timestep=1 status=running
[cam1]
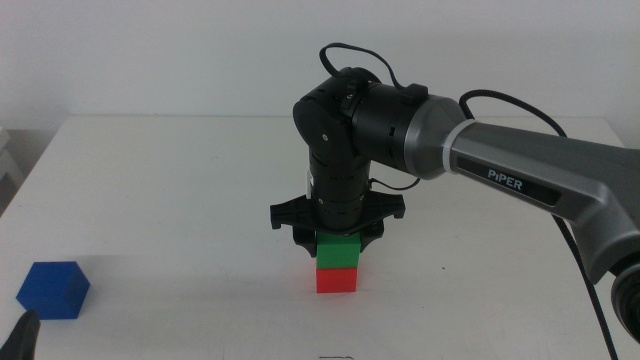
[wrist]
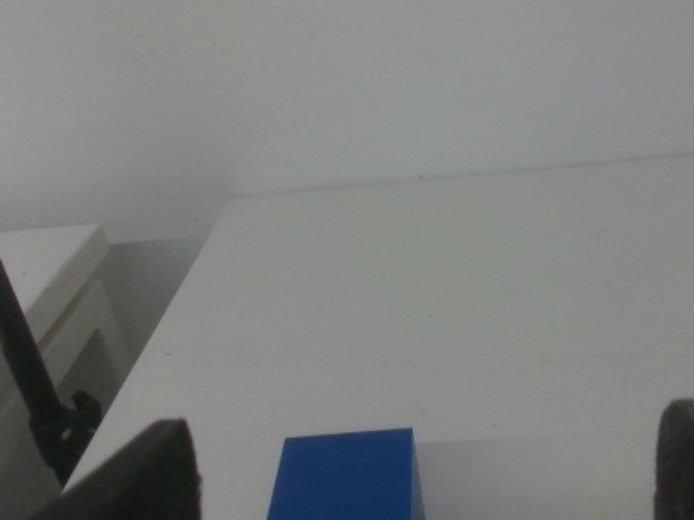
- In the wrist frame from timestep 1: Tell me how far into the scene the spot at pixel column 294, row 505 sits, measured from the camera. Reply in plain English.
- The range from the camera to the spot at pixel column 294, row 505 is 0.272 m.
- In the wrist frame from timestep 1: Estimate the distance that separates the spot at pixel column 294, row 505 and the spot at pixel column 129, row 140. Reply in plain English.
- Straight-line distance, the spot at pixel column 294, row 505 to the spot at pixel column 129, row 140: 0.452 m.
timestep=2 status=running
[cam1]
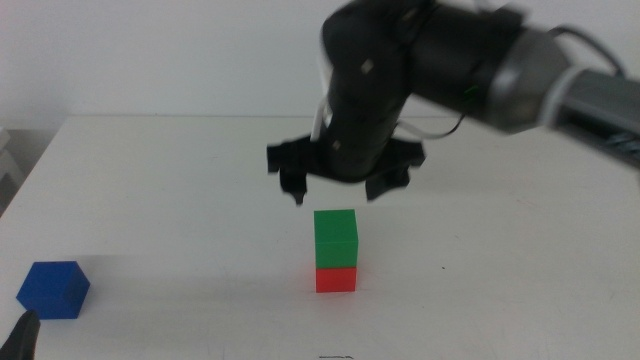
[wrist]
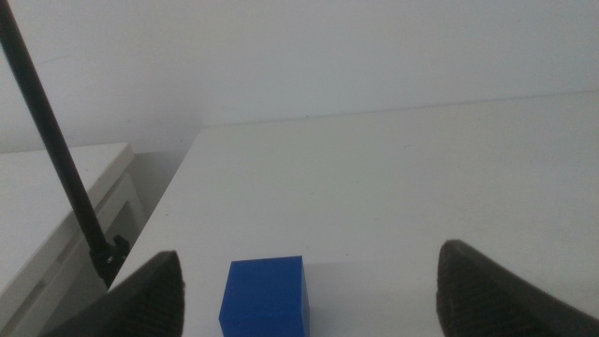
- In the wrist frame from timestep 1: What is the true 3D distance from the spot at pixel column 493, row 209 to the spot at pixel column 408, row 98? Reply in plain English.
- The actual distance between the spot at pixel column 493, row 209 and the spot at pixel column 408, row 98 is close to 0.112 m.
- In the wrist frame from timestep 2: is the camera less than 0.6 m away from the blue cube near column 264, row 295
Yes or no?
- Yes.
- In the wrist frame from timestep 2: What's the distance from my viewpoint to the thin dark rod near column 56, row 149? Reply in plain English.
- Measured from the camera, the thin dark rod near column 56, row 149 is 0.437 m away.
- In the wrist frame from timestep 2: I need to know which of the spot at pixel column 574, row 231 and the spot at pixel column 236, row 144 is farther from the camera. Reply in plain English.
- Between the spot at pixel column 574, row 231 and the spot at pixel column 236, row 144, the one lying at greater depth is the spot at pixel column 236, row 144.
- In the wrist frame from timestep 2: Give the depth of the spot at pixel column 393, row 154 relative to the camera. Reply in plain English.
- The spot at pixel column 393, row 154 appears at a camera distance of 0.510 m.
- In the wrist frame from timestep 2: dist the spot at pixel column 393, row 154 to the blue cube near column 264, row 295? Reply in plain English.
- Measured point to point, the spot at pixel column 393, row 154 and the blue cube near column 264, row 295 are 0.291 m apart.
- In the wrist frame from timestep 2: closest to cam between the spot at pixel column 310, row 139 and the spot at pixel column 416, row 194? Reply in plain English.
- The nearer to the camera, of the spot at pixel column 310, row 139 and the spot at pixel column 416, row 194, is the spot at pixel column 416, row 194.
